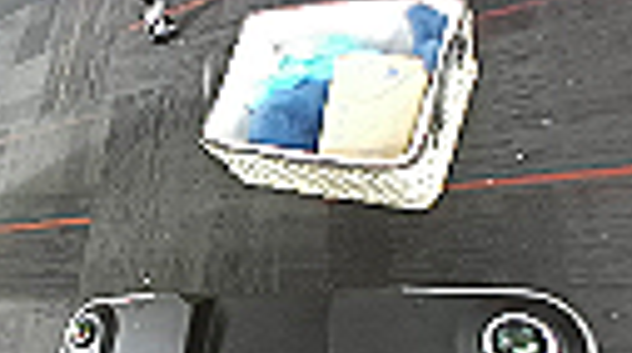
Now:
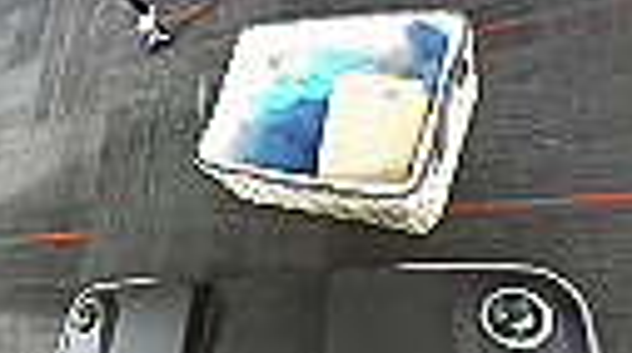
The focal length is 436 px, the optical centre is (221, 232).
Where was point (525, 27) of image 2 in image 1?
[522, 12]
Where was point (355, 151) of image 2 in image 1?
[356, 127]
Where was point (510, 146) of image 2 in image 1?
[507, 126]
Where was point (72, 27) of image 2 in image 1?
[80, 20]
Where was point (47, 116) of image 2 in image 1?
[53, 107]
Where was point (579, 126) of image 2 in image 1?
[575, 106]
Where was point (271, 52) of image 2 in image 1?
[275, 41]
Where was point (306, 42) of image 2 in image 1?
[309, 27]
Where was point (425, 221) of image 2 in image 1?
[425, 196]
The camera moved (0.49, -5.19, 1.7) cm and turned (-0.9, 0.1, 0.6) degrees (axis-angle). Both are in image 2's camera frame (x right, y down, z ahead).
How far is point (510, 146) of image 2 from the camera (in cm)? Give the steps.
In image 1: (507, 126)
Lens distortion: small
With the camera's turn undone = (507, 126) rotated by (0.9, -0.1, -0.6) degrees = (506, 116)
Parallax in y = 116 - 146 = -30 px
Pixels from centre = 116 - 232 = -116 px
Depth = (focal length * move down - pixels from centre * move ahead) / parallax = (436 * (-5.19) - (-116) * 1.7) / (-30) = (-2262.84 - (-197.2)) / (-30) = -2065.64 / (-30) = 68.9 cm
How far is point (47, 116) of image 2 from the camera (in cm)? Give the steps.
In image 1: (53, 107)
Lens distortion: small
With the camera's turn undone = (53, 107) rotated by (0.9, -0.1, -0.6) degrees = (50, 101)
Parallax in y = 101 - 116 = -15 px
Pixels from centre = 101 - 232 = -131 px
Depth = (focal length * move down - pixels from centre * move ahead) / parallax = (436 * (-5.19) - (-131) * 1.7) / (-15) = (-2262.84 - (-222.7)) / (-15) = -2040.14 / (-15) = 136.0 cm
